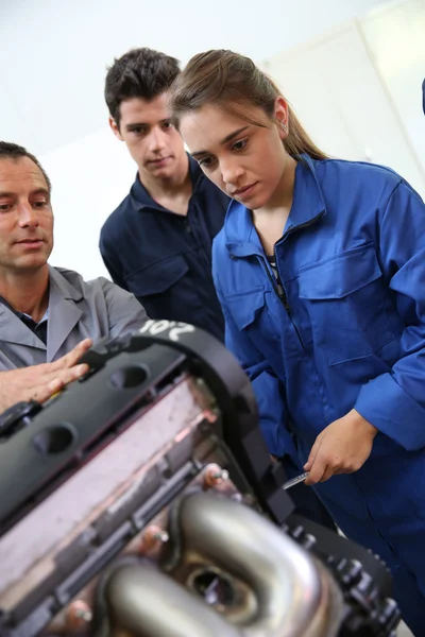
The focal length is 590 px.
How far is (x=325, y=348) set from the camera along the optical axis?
1077 mm

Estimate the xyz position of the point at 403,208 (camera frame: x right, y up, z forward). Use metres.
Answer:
(0.33, 0.19, 1.01)

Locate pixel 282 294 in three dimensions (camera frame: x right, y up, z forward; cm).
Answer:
(13, 5, 110)

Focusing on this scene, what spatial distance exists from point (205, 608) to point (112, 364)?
0.90 ft

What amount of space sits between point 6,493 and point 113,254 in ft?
4.43

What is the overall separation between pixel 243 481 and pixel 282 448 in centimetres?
56

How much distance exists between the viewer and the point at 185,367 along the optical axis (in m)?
0.63

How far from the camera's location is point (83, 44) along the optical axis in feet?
10.2

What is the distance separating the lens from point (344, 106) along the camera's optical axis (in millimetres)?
3193

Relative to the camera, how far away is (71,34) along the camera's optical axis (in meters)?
3.08

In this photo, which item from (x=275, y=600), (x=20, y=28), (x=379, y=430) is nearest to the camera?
(x=275, y=600)

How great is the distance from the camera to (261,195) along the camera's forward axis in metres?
1.07

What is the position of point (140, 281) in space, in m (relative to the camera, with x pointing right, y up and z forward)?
(-0.22, 0.11, 1.79)

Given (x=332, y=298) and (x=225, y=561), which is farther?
(x=332, y=298)

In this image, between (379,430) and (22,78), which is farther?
(22,78)

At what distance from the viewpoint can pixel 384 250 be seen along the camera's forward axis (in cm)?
103

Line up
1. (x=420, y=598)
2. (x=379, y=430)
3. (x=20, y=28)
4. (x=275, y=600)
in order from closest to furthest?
(x=275, y=600)
(x=379, y=430)
(x=420, y=598)
(x=20, y=28)

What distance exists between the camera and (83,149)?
3.42 meters

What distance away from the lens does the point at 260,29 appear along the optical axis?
10.1 ft

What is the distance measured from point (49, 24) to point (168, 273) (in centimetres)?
204

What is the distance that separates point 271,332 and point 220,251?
0.71ft

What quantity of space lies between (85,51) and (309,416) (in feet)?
8.76

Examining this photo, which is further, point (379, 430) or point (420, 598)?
point (420, 598)
